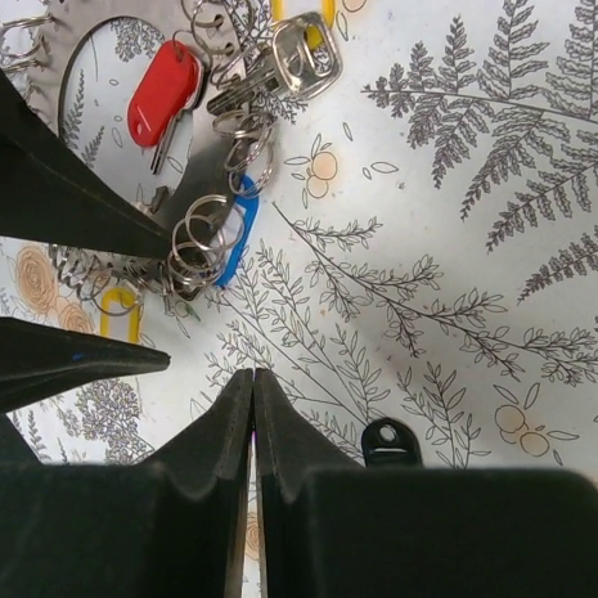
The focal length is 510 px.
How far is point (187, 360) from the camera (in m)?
0.24
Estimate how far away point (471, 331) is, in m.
0.16
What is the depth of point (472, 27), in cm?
14.4
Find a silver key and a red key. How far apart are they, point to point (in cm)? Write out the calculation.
Silver key: at (284, 70), depth: about 17.9 cm
Red key: at (163, 90), depth: about 20.2 cm
Gap across the image: about 4.7 cm
Depth gap = 20.2 - 17.9 = 2.3 cm
Distance = sqrt(gap across the image^2 + depth gap^2) = sqrt(4.7^2 + 2.3^2) = 5.2 cm
